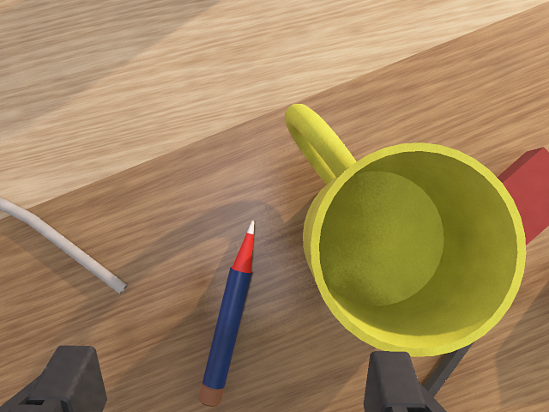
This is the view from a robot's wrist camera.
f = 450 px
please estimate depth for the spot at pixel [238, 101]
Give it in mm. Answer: 245mm.
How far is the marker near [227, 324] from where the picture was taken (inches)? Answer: 9.1in.
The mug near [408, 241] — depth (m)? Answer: 0.237m.
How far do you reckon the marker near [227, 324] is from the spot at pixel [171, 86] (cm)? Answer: 13.1cm.
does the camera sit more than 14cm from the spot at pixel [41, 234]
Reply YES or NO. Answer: YES.
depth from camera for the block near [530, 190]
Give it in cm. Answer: 22.4cm.
